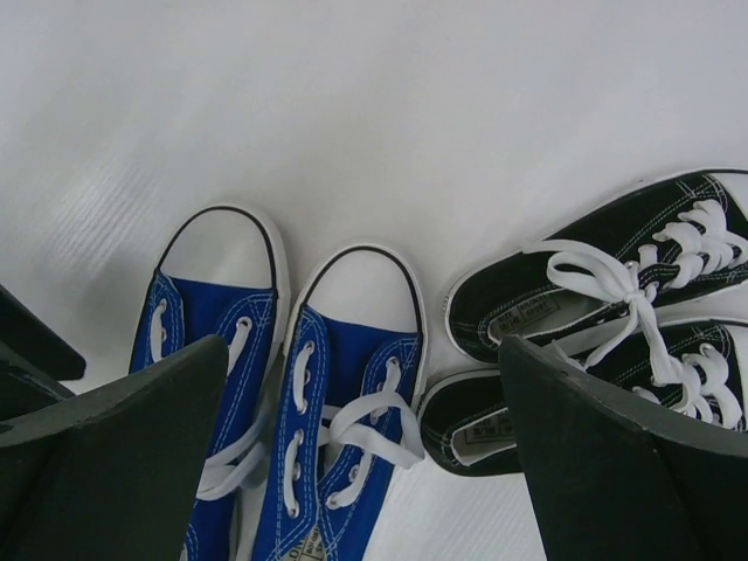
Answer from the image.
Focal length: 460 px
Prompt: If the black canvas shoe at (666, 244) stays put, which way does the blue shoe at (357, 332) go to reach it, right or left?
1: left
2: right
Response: 2

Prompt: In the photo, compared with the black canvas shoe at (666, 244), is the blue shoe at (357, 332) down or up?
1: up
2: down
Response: 2

